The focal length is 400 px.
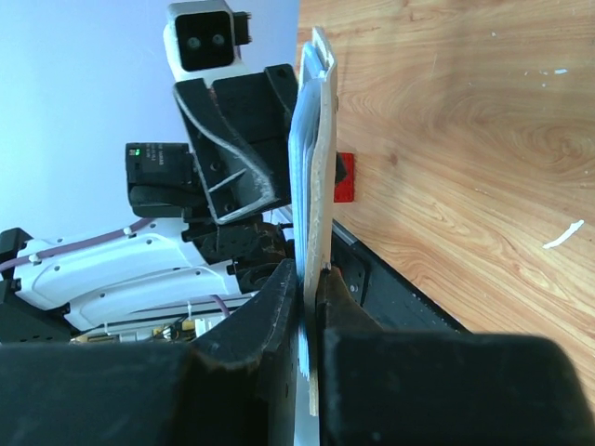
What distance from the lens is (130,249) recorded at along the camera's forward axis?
16.17 inches

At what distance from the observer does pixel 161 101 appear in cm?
70.7

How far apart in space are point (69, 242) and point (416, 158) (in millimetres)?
362

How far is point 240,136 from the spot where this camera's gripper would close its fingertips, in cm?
12.9

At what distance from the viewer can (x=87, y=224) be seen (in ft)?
2.44

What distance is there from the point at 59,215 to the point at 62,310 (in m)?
0.33

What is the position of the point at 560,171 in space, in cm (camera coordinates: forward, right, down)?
(24.7, 17.2, -3.4)

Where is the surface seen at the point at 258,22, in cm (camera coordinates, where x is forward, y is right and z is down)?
(69.7, -6.6, -34.9)

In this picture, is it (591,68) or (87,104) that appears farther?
(87,104)

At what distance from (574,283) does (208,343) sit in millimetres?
256

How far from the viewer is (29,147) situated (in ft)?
2.21

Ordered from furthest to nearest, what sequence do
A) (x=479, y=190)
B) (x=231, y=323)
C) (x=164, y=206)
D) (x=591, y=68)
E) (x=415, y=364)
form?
1. (x=164, y=206)
2. (x=479, y=190)
3. (x=591, y=68)
4. (x=231, y=323)
5. (x=415, y=364)

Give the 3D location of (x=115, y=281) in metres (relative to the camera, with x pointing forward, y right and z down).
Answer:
(0.433, -0.190, 0.061)

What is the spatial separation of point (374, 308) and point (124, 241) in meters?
0.29

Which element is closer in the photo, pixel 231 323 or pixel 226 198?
pixel 231 323

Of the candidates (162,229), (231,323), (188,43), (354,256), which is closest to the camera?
(231,323)

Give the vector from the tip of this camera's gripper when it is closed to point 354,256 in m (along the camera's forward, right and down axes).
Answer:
(0.354, 0.068, 0.026)

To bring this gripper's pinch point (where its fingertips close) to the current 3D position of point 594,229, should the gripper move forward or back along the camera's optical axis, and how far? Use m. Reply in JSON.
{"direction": "forward", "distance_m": 0.078}

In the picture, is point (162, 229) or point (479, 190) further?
point (162, 229)

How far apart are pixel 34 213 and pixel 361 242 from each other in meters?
0.57

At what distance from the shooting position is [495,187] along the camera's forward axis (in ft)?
0.98

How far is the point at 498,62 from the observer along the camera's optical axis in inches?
11.37

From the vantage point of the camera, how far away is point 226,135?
9.67 inches

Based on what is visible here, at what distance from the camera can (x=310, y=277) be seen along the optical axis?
120 mm

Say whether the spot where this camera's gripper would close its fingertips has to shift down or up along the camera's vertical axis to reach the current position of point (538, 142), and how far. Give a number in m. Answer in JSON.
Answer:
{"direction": "up", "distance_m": 0.072}

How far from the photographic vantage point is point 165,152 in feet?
1.13

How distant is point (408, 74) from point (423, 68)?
23 mm
